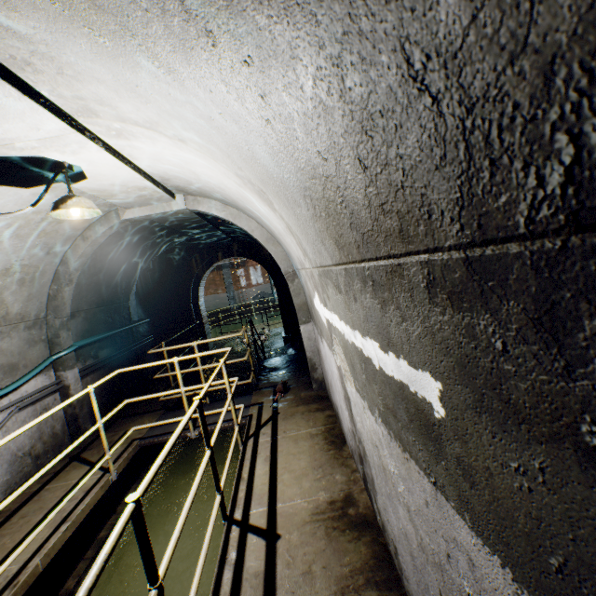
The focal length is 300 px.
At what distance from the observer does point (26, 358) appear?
15.2ft

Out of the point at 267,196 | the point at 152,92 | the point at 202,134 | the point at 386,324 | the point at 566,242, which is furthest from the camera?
the point at 267,196

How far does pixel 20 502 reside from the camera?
3.81 m

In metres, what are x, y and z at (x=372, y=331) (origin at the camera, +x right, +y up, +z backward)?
(0.34, -0.15, -1.35)

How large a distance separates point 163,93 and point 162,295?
1058 cm

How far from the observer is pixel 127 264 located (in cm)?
718

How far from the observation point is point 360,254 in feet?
3.70

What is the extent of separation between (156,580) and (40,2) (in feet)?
9.45

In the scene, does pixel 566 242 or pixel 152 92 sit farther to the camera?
pixel 152 92

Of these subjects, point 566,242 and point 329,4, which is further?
point 329,4

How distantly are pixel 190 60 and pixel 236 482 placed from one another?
12.4 ft

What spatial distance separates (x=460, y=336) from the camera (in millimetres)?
713

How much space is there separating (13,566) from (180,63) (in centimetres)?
445

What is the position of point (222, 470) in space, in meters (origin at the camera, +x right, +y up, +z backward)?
(-1.35, -3.06, -5.29)

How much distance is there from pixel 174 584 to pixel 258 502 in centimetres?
158

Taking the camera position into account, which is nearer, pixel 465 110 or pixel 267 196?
pixel 465 110

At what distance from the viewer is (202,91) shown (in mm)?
1388

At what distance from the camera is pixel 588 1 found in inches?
10.6

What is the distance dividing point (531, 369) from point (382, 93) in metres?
0.57

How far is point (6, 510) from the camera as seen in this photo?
3.69 meters

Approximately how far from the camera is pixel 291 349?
37.0 ft

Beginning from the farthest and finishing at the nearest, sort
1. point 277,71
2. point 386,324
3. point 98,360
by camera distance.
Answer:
point 98,360 → point 386,324 → point 277,71

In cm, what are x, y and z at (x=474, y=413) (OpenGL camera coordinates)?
(45, -29, -76)
